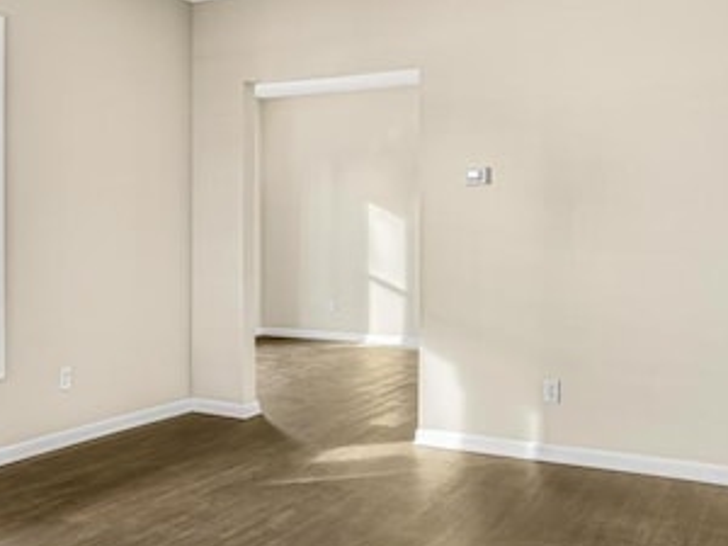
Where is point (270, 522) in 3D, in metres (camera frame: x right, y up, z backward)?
(-0.42, -1.09, -3.61)

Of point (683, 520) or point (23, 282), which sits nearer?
point (683, 520)

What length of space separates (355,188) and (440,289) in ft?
14.9

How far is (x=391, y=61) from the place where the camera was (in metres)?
5.01

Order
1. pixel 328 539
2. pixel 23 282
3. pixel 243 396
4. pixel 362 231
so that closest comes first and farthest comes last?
pixel 328 539, pixel 23 282, pixel 243 396, pixel 362 231

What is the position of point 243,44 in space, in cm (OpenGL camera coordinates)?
(-83, 156, -550)

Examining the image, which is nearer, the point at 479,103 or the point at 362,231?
the point at 479,103

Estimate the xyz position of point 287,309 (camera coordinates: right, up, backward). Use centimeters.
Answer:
(-94, -43, -982)

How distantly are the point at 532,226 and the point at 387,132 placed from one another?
15.4ft

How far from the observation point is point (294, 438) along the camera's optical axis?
5.08m

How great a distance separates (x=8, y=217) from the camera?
432cm

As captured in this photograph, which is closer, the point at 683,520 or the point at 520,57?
the point at 683,520

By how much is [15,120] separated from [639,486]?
3.79m

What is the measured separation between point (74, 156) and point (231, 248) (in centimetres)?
132

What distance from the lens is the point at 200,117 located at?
18.6 ft

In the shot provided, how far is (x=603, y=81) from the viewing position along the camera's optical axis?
14.6ft

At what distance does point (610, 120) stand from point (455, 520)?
7.36 feet

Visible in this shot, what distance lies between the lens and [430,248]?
4.96m

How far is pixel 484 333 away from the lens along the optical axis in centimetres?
481

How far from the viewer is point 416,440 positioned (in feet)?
16.5

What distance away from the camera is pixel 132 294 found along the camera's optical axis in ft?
17.2

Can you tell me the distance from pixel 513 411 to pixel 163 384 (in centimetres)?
236

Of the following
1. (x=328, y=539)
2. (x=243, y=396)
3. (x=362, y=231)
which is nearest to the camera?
(x=328, y=539)
